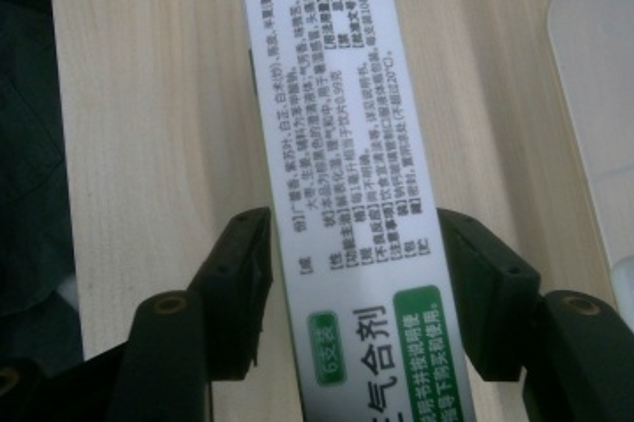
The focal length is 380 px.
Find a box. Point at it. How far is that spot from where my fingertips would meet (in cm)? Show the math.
Where the fingertips would meet: pixel (344, 240), depth ~ 11.2 cm
Box: pixel (339, 176), depth ~ 6.3 cm
Ahead = object depth - fingertip depth = 6.3 - 11.2 = -4.9 cm
Right of the fingertips ~ -0.5 cm
Down from the fingertips ~ -1.4 cm
Total distance = sqrt(ahead**2 + right**2 + down**2) = sqrt((-4.9)**2 + (-0.5)**2 + (-1.4)**2) = 5.1 cm
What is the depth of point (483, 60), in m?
0.163
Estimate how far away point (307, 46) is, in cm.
6.5
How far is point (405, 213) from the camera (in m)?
0.063
